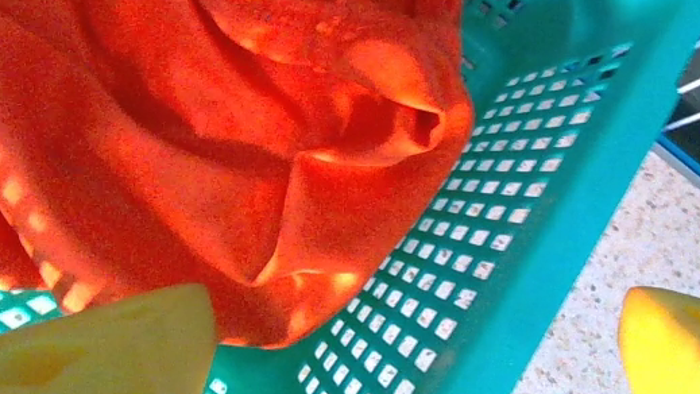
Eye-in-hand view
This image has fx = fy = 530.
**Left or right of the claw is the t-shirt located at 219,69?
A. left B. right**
A.

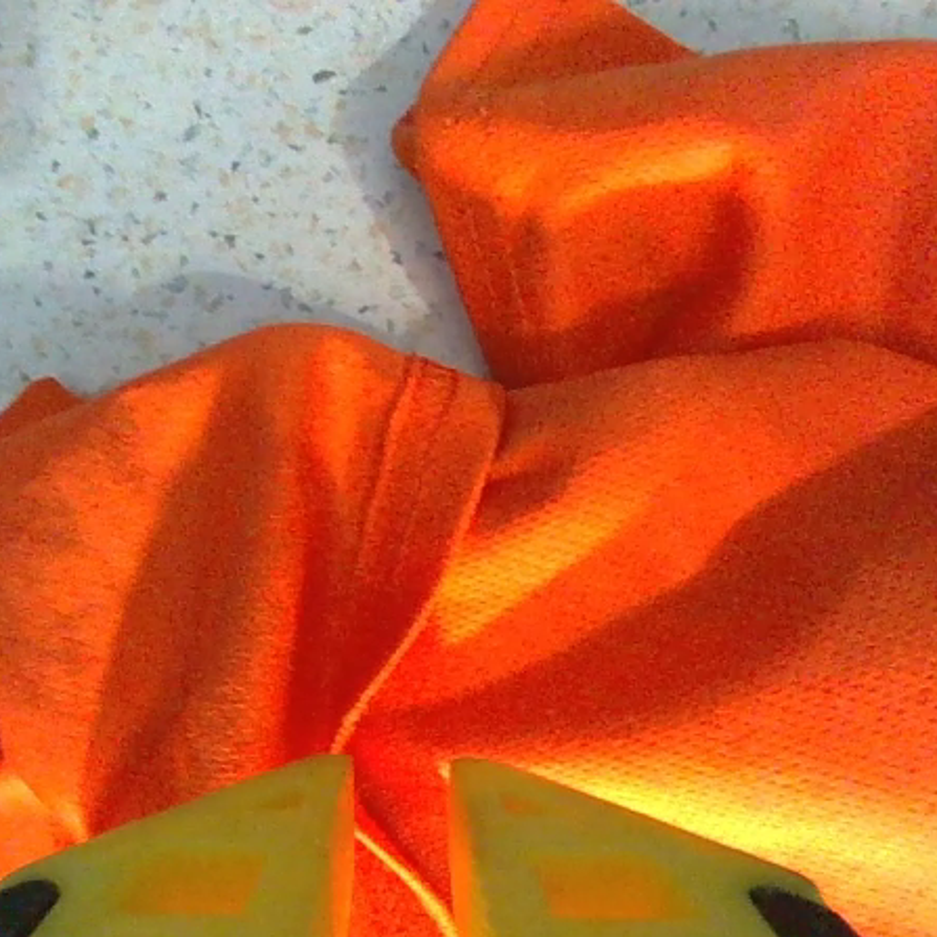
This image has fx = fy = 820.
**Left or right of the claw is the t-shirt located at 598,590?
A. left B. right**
B.

